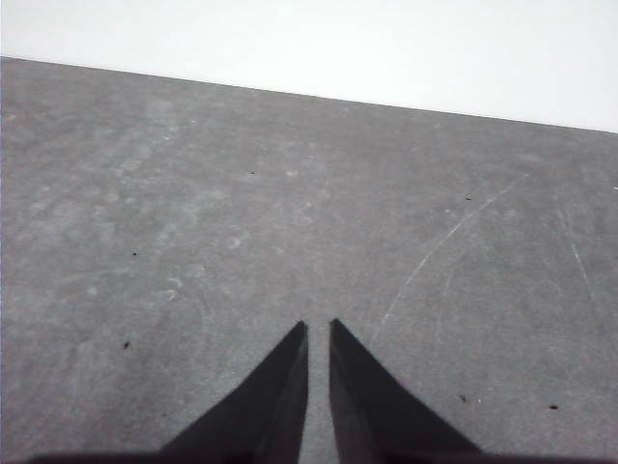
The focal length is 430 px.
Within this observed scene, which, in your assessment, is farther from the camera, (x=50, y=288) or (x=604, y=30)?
(x=604, y=30)

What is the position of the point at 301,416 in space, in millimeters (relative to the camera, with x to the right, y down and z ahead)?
(-4, 45, 105)

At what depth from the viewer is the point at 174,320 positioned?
0.897 feet

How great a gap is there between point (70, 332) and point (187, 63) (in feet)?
1.727

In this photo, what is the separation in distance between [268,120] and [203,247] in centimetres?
29.1

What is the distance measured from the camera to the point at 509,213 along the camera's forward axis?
438mm

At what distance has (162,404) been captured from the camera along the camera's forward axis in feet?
0.740

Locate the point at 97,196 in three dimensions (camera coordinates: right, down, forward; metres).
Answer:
(-0.191, -0.030, 0.381)

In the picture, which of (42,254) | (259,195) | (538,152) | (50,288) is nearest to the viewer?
(50,288)

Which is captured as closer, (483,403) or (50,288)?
(483,403)

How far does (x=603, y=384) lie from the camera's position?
0.882 ft

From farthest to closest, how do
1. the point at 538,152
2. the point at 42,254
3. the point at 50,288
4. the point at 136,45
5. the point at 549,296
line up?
the point at 136,45
the point at 538,152
the point at 549,296
the point at 42,254
the point at 50,288

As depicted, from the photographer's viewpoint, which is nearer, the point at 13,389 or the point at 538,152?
the point at 13,389

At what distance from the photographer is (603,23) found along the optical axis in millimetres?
604

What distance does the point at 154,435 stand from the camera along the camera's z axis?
212 millimetres

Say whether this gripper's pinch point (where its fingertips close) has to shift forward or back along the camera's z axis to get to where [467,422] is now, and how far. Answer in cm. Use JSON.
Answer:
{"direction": "forward", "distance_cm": 11.4}

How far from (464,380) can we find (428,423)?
8.16 inches

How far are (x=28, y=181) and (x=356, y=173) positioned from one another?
313 millimetres

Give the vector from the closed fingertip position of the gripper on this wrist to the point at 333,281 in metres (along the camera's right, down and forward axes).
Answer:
(0.012, 0.008, 0.199)

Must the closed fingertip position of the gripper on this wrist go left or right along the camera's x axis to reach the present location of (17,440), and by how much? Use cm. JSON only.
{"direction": "left", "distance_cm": 14.0}

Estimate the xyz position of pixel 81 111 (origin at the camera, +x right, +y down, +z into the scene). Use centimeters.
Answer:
(-28.8, -14.6, 53.6)

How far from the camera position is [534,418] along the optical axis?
244mm

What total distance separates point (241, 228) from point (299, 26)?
0.400 metres

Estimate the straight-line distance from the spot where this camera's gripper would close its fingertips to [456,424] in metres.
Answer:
0.154

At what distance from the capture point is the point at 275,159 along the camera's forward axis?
485 mm

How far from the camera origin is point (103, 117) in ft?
1.728

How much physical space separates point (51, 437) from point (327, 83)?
59.0cm
